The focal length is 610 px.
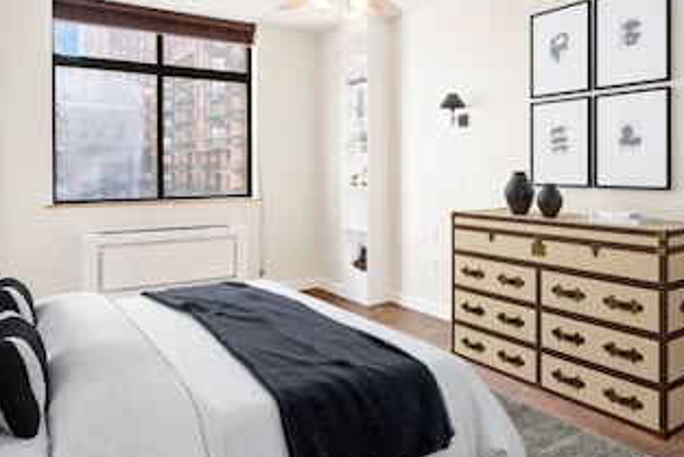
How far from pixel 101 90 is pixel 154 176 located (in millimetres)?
815

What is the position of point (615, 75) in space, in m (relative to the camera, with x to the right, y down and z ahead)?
(1.60, -0.89, 3.31)

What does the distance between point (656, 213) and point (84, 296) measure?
2971 mm

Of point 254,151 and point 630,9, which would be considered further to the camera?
point 254,151

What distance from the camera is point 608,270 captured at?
2.90 metres

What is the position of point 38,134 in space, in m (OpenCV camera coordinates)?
(-2.28, -0.75, 4.95)

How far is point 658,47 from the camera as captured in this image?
10.0 feet

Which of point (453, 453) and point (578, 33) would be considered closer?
point (453, 453)

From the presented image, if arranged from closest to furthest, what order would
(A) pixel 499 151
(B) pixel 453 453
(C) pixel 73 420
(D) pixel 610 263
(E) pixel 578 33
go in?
(C) pixel 73 420, (B) pixel 453 453, (D) pixel 610 263, (E) pixel 578 33, (A) pixel 499 151

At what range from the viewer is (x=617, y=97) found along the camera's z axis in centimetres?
332

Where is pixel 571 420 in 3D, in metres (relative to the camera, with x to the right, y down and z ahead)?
(1.13, 0.93, 2.96)

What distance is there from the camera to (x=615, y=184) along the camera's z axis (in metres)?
3.41

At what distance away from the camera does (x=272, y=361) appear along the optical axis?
2189mm

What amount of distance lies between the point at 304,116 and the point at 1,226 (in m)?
2.76

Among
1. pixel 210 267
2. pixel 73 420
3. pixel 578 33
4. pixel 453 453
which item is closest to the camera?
pixel 73 420

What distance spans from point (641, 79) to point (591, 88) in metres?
0.34

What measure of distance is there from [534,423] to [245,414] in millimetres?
1679

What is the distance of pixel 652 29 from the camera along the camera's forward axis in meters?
3.07

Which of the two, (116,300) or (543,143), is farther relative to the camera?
(543,143)

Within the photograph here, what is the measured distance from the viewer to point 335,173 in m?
5.97

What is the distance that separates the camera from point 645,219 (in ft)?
10.2

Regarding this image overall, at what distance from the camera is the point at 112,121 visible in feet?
17.5

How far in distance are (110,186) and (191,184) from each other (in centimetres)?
66
